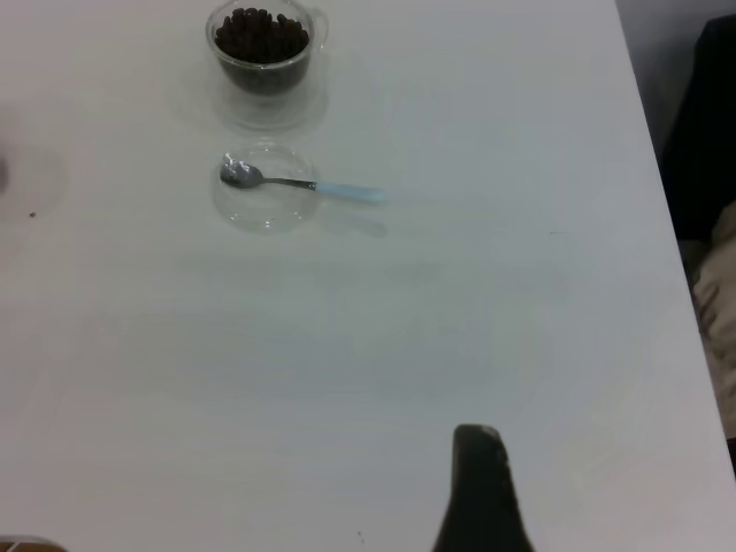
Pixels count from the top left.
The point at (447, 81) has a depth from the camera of 0.632 m.
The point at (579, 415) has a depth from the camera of 0.479 m.
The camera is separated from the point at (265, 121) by 0.598 m.
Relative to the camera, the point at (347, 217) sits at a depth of 0.552 m.
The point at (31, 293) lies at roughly 0.504 m from the camera.
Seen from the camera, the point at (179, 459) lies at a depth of 0.452 m.
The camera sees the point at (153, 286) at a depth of 0.512 m.
